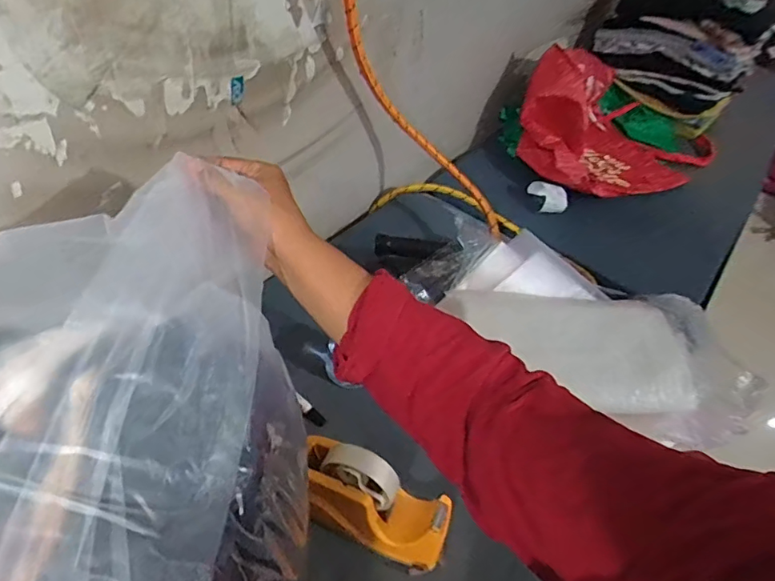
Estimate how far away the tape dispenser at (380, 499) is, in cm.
57.8
